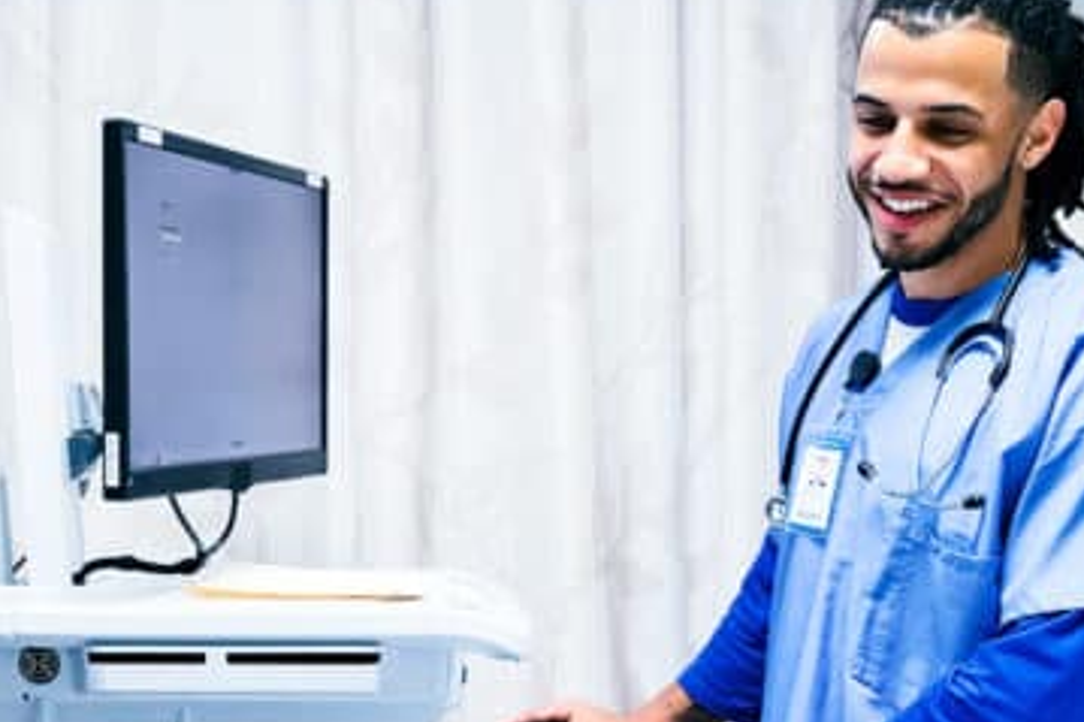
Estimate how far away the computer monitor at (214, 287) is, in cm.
159.7
